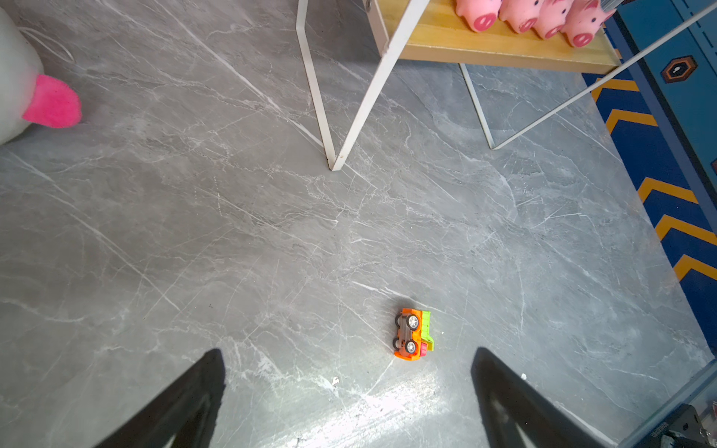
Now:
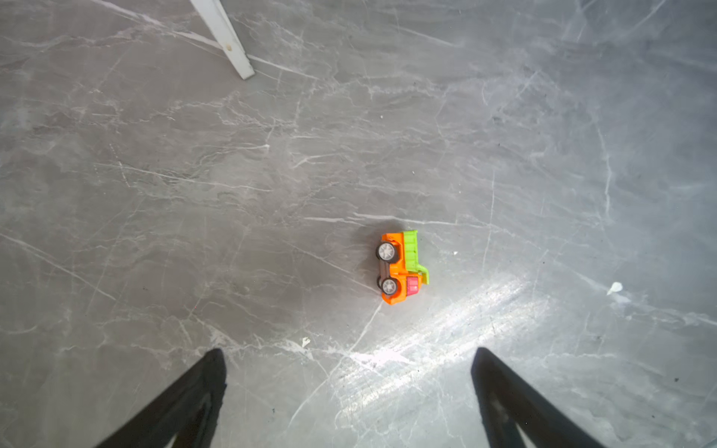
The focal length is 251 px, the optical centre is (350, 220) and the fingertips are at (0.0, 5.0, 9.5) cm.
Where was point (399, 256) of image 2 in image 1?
[418, 327]
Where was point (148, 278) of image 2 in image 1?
[217, 298]
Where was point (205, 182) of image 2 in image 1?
[285, 232]
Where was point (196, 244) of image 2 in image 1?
[266, 279]
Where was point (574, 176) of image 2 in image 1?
[507, 300]
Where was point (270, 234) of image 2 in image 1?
[325, 286]
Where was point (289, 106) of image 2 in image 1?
[356, 200]
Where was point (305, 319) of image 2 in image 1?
[338, 361]
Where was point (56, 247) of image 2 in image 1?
[133, 246]
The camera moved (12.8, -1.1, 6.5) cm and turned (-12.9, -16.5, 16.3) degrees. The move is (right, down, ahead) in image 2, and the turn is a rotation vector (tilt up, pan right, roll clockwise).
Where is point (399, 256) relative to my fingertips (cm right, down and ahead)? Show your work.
Match in image 1: (418, 327)
Lens distortion: small
Without the rotation = (418, 327) rotated by (12.9, 16.5, -16.3) degrees = (520, 240)
Disparity in x = 520 - 399 = 121 px
Pixels from centre = 520 - 350 = 170 px
Depth = (focal length * move right - pixels from centre * move ahead) / disparity = (251 * 12.8 - 170 * 6.5) / 121 = (3212.8 - 1105) / 121 = 2107.8 / 121 = 17.4 cm
Right of the camera ~ 3.4 cm
Down from the camera ~ 2.3 cm
Offset = (right, down, depth) - fingertips = (3.4, 2.3, 17.4) - (0.0, 5.0, 9.5) = (3.4, -2.7, 7.9) cm
Would the fingertips close on that exact spot? no
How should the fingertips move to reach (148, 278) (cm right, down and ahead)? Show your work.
Match in image 1: (217, 298)
Lens distortion: small
Without the rotation = (217, 298) rotated by (12.9, 16.5, -16.3) degrees = (318, 255)
Disparity in x = 318 - 148 = 170 px
Pixels from centre = 318 - 350 = -32 px
Depth = (focal length * move right - pixels from centre * move ahead) / disparity = (251 * 12.8 - (-32) * 6.5) / 170 = (3212.8 - (-208)) / 170 = 3420.8 / 170 = 20.1 cm
Right of the camera ~ -16.2 cm
Down from the camera ~ 4.4 cm
Offset = (right, down, depth) - fingertips = (-16.2, 4.4, 20.1) - (0.0, 5.0, 9.5) = (-16.2, -0.6, 10.6) cm
Would the fingertips close on that exact spot? no
